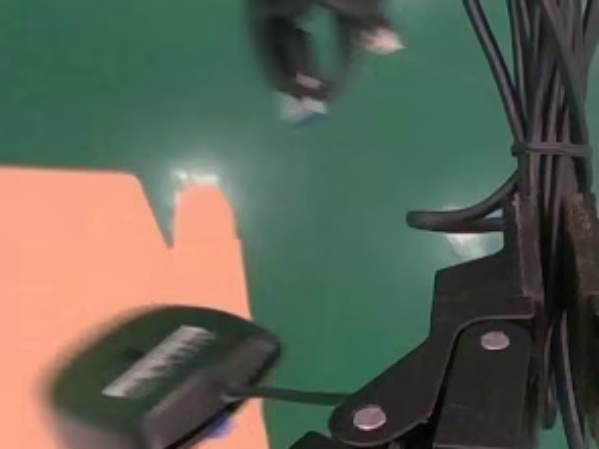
[request] Depth estimate for the surface at (98, 187), please.
[reply] about 59.6 centimetres
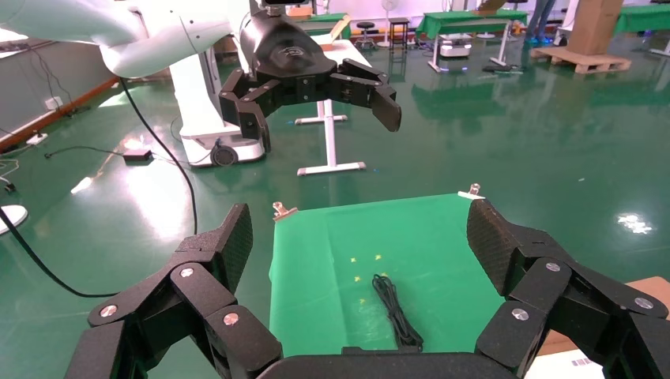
[request] Depth estimate for the surface at (24, 310), please.
[reply] about 73.5 centimetres
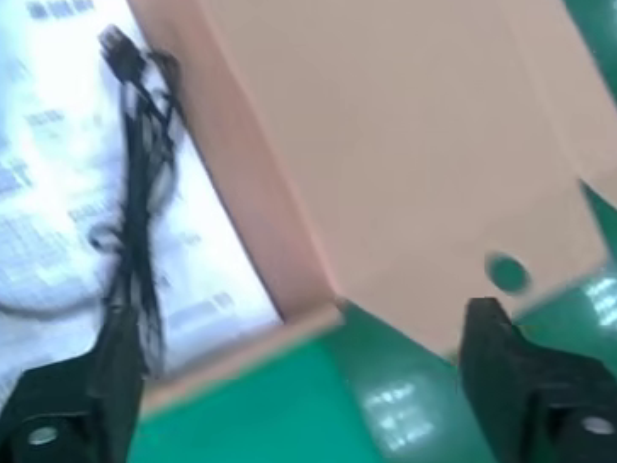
[request] Depth estimate for the box seen at (383, 94), please.
[reply] about 38.5 centimetres
